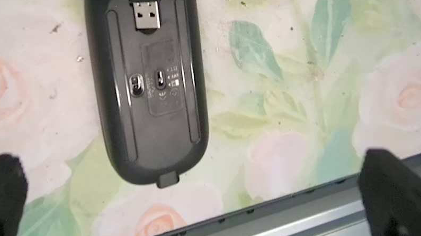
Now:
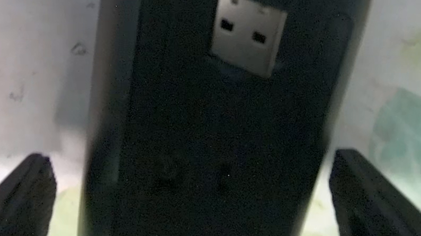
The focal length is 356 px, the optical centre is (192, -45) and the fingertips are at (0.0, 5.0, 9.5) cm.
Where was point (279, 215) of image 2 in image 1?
[192, 91]
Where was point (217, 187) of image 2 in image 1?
[158, 85]
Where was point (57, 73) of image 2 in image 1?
[72, 75]
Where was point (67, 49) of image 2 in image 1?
[74, 61]
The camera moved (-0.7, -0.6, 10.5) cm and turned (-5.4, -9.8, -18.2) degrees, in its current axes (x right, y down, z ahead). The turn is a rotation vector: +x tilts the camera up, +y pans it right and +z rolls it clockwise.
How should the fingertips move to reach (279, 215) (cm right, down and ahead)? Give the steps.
Same point in image 1: (192, 91)
Lens distortion: small
Corrected for the turn = (192, 91) rotated by (5.4, 9.8, 18.2) degrees = (215, 58)
Parallax in y = 58 - 215 = -157 px
Pixels from centre = 58 - (-45) = 103 px
Depth = (focal length * move down - pixels from centre * move ahead) / parallax = (356 * (-0.6) - 103 * 10.5) / (-157) = (-213.6 - 1081.5) / (-157) = -1295.1 / (-157) = 8.2 cm
Right of the camera: about 2.0 cm
Down from the camera: about 5.6 cm
From the fingertips = (right, down, depth) - fingertips = (2.0, 5.6, 8.2) - (0.0, 5.0, 9.5) = (2.0, 0.6, -1.3) cm
Would closing now pinch that exact spot? yes
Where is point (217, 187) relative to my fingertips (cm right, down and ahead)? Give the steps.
Same point in image 1: (158, 85)
Lens distortion: small
Corrected for the turn = (158, 85) rotated by (5.4, 9.8, 18.2) degrees = (186, 41)
Parallax in y = 41 - 187 = -146 px
Pixels from centre = 41 - (-45) = 86 px
Depth = (focal length * move down - pixels from centre * move ahead) / parallax = (356 * (-0.6) - 86 * 10.5) / (-146) = (-213.6 - 903) / (-146) = -1116.6 / (-146) = 7.6 cm
Right of the camera: about 0.5 cm
Down from the camera: about 4.7 cm
From the fingertips = (right, down, depth) - fingertips = (0.5, 4.7, 7.6) - (0.0, 5.0, 9.5) = (0.5, -0.3, -1.9) cm
Would closing now pinch that exact spot? maybe
